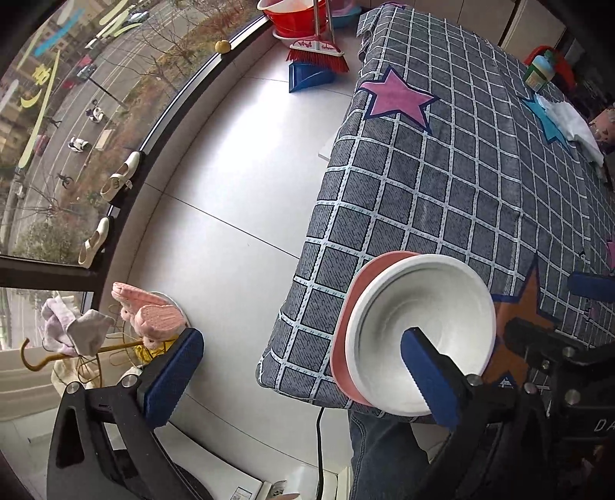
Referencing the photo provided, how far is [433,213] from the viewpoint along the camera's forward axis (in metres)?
0.22

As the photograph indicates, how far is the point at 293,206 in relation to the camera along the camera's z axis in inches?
32.98

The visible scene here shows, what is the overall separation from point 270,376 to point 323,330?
0.268 ft

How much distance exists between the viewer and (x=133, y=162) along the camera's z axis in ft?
2.22

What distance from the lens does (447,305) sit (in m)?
0.19

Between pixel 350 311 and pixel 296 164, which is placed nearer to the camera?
pixel 350 311

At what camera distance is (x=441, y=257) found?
0.16 m

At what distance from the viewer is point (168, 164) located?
894 millimetres

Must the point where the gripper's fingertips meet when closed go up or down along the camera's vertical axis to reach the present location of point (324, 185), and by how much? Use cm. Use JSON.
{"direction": "up", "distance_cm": 11.7}

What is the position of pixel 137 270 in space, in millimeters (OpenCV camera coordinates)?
(-811, 52, 949)

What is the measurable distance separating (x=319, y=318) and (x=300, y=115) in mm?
928

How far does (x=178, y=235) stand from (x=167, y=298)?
28.1 cm

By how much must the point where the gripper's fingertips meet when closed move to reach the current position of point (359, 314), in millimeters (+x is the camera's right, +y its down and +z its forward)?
(41, 4, 34)

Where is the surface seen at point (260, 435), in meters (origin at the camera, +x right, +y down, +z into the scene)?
(-0.183, 0.745, 0.788)

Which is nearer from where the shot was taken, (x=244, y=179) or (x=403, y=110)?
(x=403, y=110)

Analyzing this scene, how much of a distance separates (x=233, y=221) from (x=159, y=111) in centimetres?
66.2

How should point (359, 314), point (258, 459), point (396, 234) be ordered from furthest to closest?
1. point (258, 459)
2. point (396, 234)
3. point (359, 314)

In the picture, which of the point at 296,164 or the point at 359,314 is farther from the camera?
the point at 296,164

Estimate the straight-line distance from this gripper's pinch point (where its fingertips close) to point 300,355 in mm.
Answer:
113

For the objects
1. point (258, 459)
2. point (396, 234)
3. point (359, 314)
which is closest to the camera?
point (359, 314)

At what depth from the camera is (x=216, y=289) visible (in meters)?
0.87

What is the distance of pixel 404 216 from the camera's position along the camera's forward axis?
0.23 meters

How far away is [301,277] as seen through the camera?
0.24 metres

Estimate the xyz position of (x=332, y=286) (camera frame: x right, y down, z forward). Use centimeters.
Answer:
(2.8, 2.6, 22.6)

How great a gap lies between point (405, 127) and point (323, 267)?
0.19 metres

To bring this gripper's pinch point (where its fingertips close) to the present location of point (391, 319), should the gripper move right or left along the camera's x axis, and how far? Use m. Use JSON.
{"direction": "right", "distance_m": 0.080}

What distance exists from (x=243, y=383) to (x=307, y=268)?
78.8 centimetres
